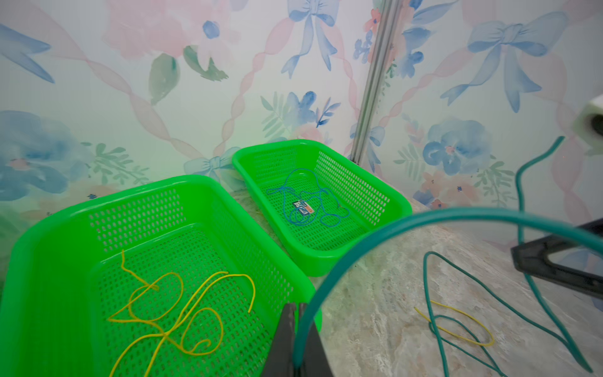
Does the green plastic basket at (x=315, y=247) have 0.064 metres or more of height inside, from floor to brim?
yes
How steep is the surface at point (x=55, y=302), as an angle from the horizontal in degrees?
79°
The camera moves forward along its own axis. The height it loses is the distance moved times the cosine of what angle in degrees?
56°
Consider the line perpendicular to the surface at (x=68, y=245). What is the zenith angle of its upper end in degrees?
79°
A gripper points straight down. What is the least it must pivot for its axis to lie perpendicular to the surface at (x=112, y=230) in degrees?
78°
